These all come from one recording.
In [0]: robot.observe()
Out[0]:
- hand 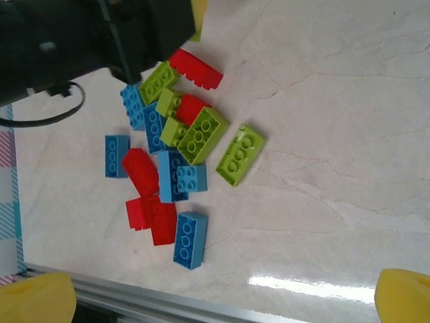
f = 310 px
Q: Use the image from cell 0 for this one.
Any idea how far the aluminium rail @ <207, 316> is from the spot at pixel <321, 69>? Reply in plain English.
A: I'd say 322 mm.
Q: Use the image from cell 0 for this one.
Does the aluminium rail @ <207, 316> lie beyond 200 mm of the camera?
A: yes
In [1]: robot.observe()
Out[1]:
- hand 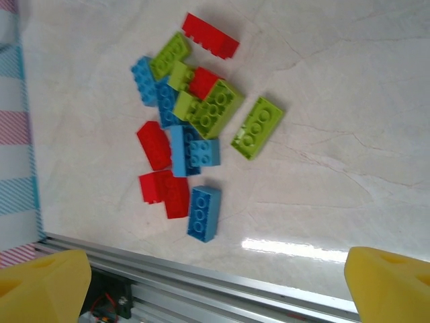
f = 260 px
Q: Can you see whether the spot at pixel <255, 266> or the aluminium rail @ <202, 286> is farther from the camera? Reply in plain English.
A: Probably the aluminium rail @ <202, 286>.
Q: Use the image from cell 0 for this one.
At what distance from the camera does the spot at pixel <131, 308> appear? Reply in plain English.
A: Estimated at 479 mm.
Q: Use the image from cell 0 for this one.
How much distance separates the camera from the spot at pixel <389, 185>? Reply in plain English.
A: Around 263 mm.
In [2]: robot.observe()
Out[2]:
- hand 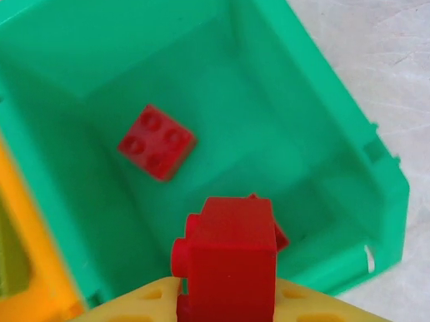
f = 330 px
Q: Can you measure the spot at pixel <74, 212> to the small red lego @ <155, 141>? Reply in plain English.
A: Best guess: 66 mm.
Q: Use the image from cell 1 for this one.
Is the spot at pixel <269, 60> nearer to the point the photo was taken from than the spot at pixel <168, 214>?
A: yes
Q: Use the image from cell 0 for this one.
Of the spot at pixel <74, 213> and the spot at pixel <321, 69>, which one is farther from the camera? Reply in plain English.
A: Looks like the spot at pixel <74, 213>.
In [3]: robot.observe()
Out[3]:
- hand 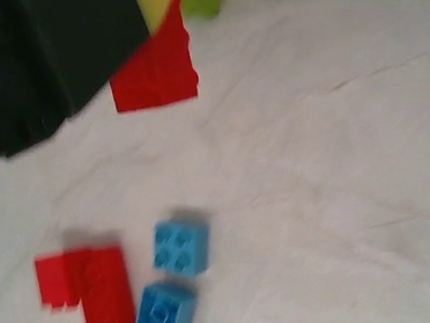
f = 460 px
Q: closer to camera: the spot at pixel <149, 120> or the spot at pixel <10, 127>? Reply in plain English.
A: The spot at pixel <10, 127> is the nearer one.
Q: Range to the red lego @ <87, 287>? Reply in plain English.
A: Depth: 325 mm.
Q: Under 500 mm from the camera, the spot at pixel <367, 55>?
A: yes
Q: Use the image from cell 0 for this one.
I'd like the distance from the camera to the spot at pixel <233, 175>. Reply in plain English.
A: Looks like 350 mm.
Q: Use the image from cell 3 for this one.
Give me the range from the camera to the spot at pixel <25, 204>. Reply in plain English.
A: 388 mm from the camera.
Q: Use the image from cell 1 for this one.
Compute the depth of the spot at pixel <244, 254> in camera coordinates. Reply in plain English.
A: Depth: 318 mm.
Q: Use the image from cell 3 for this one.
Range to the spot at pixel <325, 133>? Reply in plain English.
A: Its depth is about 269 mm.
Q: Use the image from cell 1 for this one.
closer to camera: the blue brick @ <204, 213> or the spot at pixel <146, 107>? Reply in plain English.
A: The blue brick @ <204, 213>, by the look of it.
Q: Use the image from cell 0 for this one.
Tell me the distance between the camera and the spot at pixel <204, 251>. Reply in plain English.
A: 385 mm, roughly.
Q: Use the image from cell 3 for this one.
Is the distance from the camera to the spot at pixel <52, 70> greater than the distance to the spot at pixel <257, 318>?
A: no
